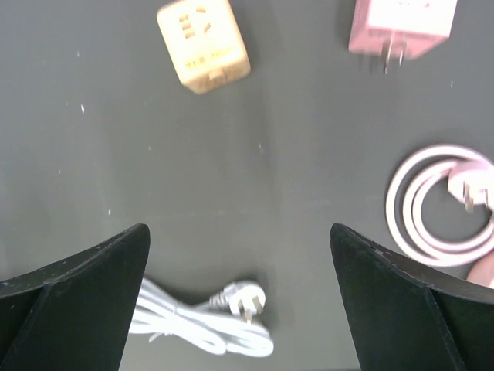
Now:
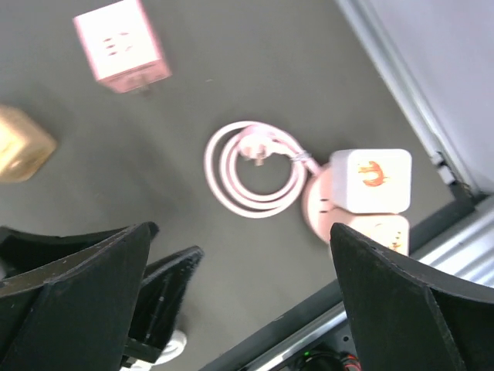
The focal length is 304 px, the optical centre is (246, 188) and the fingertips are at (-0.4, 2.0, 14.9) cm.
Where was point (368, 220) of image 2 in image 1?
out of view
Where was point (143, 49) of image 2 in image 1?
[440, 17]
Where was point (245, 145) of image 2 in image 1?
[462, 180]
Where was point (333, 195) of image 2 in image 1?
out of view
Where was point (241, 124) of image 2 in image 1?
[467, 154]
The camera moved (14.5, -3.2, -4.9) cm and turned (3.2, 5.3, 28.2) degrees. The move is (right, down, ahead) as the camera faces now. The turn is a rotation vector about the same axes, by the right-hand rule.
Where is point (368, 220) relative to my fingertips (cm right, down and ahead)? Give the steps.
In image 1: out of view, so can't triangulate
Depth ~ 27.0 cm
Right of the camera = (x - centre x) * depth / focal length = (368 - 246) * 27.0 / 304 = 10.8 cm
Down from the camera = (y - centre y) * depth / focal length = (220 - 188) * 27.0 / 304 = 2.8 cm
From the fingertips = (right, down, depth) - fingertips = (10.8, 2.8, 27.0) - (-0.4, 2.0, 14.9) = (11.2, 0.8, 12.1) cm
Between the fingers? no
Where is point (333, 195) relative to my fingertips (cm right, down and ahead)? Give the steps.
In image 1: out of view, so can't triangulate
Depth ~ 30.8 cm
Right of the camera = (x - centre x) * depth / focal length = (333 - 246) * 30.8 / 304 = 8.8 cm
Down from the camera = (y - centre y) * depth / focal length = (195 - 188) * 30.8 / 304 = 0.7 cm
From the fingertips = (right, down, depth) - fingertips = (8.8, 0.7, 30.8) - (-0.4, 2.0, 14.9) = (9.2, -1.3, 15.9) cm
Between the fingers? no
